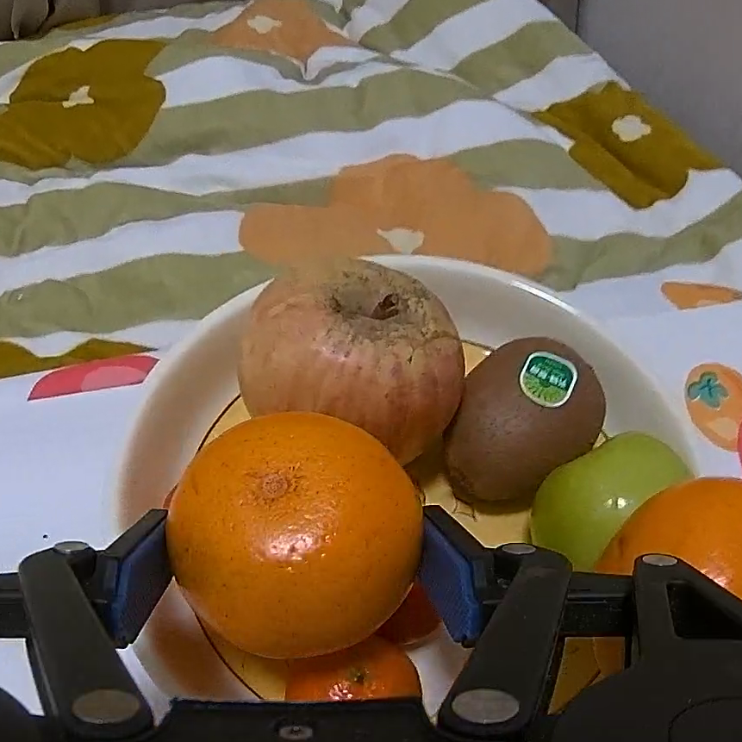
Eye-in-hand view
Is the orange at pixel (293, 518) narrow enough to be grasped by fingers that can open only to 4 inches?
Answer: Yep
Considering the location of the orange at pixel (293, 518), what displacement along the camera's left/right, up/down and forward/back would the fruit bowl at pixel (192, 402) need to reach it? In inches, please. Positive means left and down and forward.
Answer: (-1.4, 0.8, -3.8)
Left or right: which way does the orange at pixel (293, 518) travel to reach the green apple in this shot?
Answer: right
